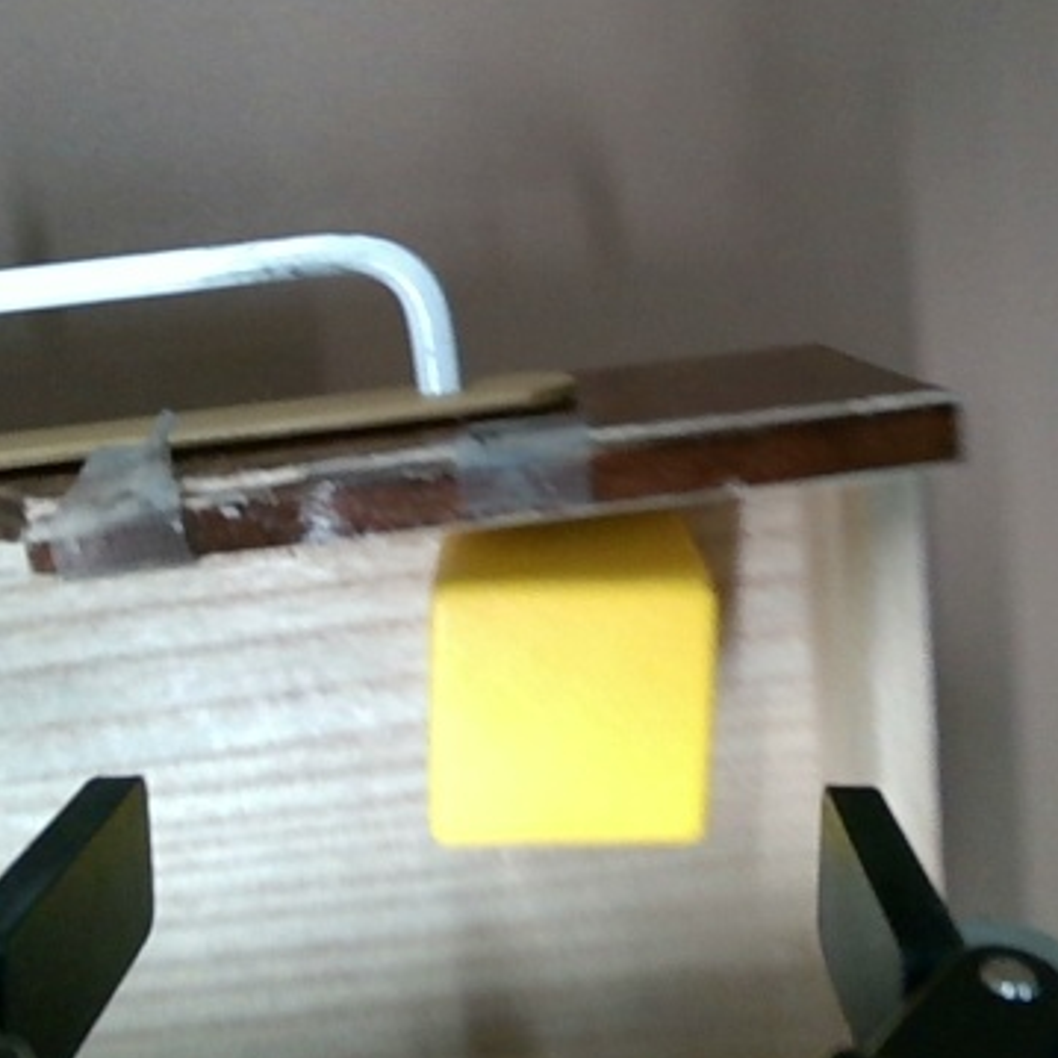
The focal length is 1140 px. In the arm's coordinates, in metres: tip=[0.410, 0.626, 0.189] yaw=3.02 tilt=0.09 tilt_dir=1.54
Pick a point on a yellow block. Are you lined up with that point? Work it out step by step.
Yellow block: pixel (573, 629)
Going straight down, the gripper lands at: (504, 704)
Gap right in the picture ≈ 0.012 m
Gap up in the picture ≈ 0.014 m
Picture right, in the arm's axes = (cos(yaw), sin(yaw)) = (cos(3.02), sin(3.02)) = (-0.993, 0.121)
Picture up, in the arm's axes = (-sin(yaw), cos(yaw)) = (-0.121, -0.993)
Move = gap right * picture right + gap up * picture up = 0.012 * (-0.993, 0.121) + 0.014 * (-0.121, -0.993) = (-0.014, -0.012) m
Target = tip + move = (0.410, 0.626) + (-0.014, -0.012) = (0.396, 0.614) m
Length of the move = sqrt((-0.014)^2 + (-0.012)^2) = 0.018 m
Lined up (within 0.02 m)? 0.018 < 0.02, so yes
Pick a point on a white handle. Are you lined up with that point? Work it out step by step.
White handle: pixel (263, 260)
Going straight down, the gripper lands at: (504, 704)
Gap right in the picture ≈ -0.040 m
Gap up in the picture ≈ 0.076 m
Picture right, in the arm's axes = (cos(yaw), sin(yaw)) = (cos(3.02), sin(3.02)) = (-0.993, 0.121)
Picture up, in the arm's axes = (-sin(yaw), cos(yaw)) = (-0.121, -0.993)
Move = gap right * picture right + gap up * picture up = -0.040 * (-0.993, 0.121) + 0.076 * (-0.121, -0.993) = (0.031, -0.080) m
Target = tip + move = (0.410, 0.626) + (0.031, -0.080) = (0.441, 0.546) m
Length of the move = sqrt(0.031^2 + (-0.080)^2) = 0.086 m
Lined up (within 0.02 m)? 0.086 >= 0.02, so no
